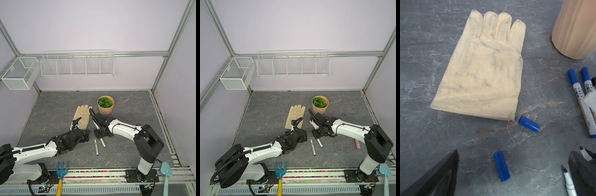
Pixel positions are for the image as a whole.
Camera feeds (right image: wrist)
How far ahead of the fingertips is the blue cap at (502, 166), measured along the gripper's pointing direction? I need it in inches. Number only.

1.3

How far across, left or right, is the blue cap at (502, 166) from the jaws? I need it in inches.

left: 0.4

